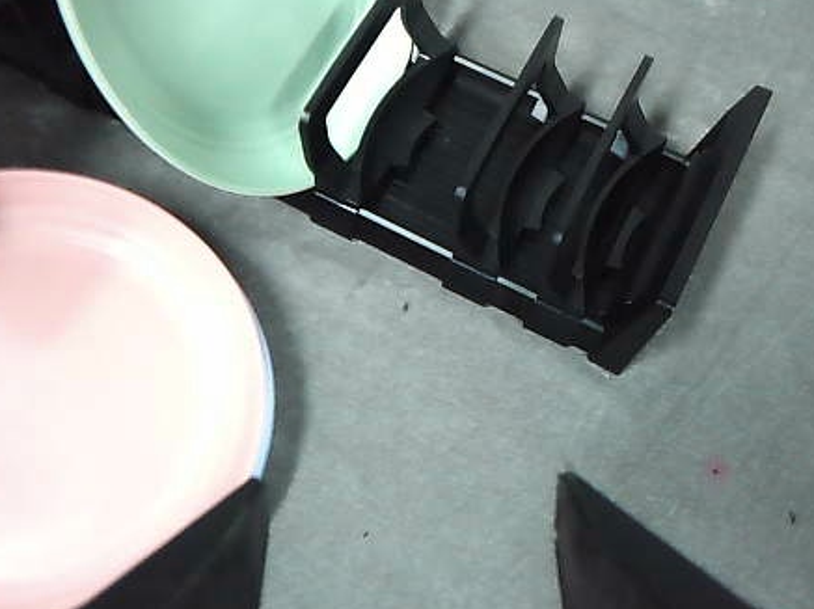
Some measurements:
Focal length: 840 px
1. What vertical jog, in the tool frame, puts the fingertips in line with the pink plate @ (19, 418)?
10.6 cm down.
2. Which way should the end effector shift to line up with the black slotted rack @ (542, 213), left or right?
Right.
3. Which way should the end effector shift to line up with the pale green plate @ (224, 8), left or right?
Left.
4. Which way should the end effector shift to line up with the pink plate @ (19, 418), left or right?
Left.
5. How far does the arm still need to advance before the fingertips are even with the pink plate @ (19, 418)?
21.7 cm.
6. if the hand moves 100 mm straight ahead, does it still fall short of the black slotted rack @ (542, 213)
Yes.
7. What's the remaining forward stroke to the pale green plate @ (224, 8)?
29.5 cm.
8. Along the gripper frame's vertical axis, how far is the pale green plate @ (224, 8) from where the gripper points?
5.9 cm up.
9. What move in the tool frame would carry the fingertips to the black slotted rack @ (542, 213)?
6.6 cm right; 3.5 cm down; 29.2 cm forward.
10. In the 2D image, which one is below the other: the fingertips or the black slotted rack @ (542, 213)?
The fingertips.
